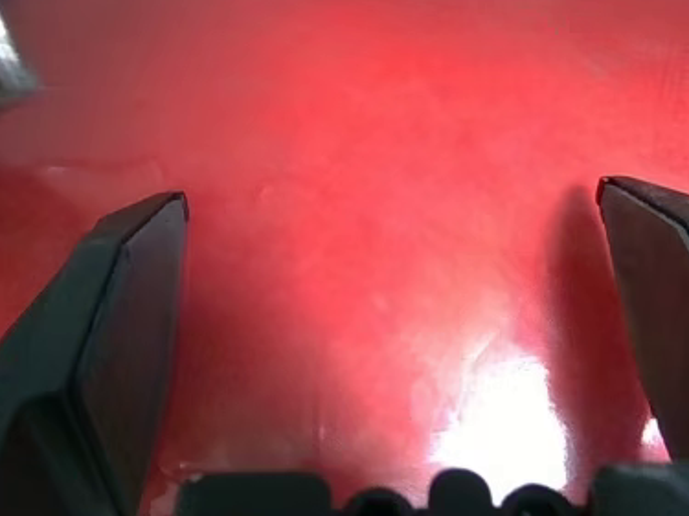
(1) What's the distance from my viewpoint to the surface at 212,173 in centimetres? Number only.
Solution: 12.4
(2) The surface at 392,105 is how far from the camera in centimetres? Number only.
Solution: 13.2
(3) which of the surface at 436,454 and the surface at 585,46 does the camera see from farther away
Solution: surface at 585,46
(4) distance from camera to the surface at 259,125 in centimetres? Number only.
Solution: 12.8
